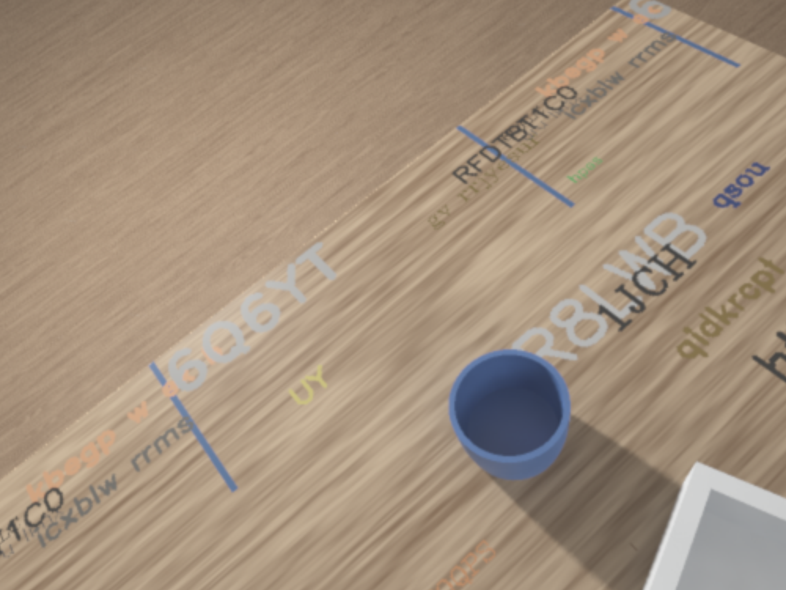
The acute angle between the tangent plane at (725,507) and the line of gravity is 0 deg.
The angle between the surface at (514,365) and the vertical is 2 deg.
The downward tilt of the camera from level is 55 deg.
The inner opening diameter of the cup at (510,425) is 47 mm.
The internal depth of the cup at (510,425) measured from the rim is 32 mm.
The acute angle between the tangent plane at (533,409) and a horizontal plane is 0 deg.
